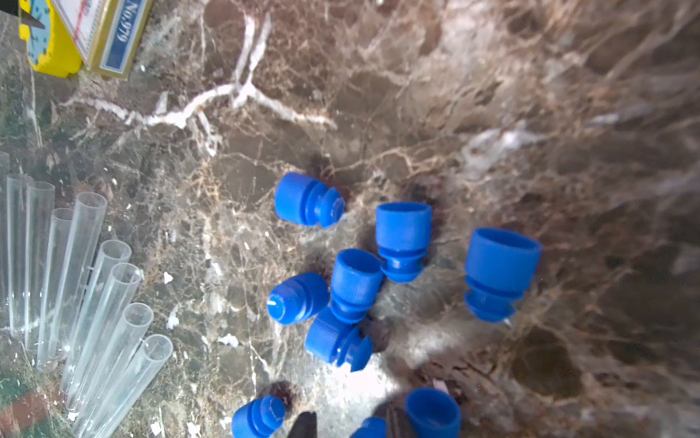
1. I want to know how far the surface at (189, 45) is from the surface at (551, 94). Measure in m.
That's roughly 0.148 meters.
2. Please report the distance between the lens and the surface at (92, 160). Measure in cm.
Maybe 20.8 centimeters.
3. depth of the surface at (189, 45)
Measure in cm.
It's 15.1 centimeters away.
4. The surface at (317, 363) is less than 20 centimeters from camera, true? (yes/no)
yes
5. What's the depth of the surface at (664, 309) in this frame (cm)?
About 7.1 centimeters from the camera.
